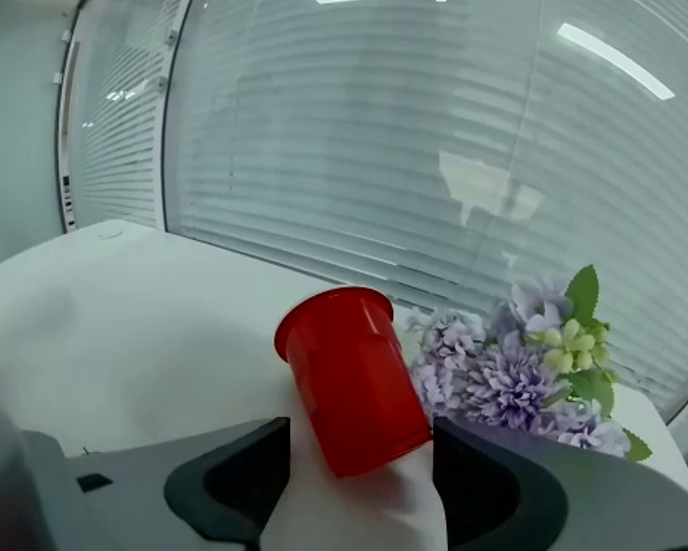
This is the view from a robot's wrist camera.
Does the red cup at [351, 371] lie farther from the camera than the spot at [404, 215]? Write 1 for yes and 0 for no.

0

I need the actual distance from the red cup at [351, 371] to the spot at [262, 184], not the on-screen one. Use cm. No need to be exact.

approximately 29cm

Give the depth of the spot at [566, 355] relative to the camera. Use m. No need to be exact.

approximately 0.07m

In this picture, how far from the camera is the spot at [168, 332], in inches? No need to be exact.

approximately 6in

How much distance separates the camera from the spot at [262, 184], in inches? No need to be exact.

approximately 12in

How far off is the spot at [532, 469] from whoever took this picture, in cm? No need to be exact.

approximately 3cm

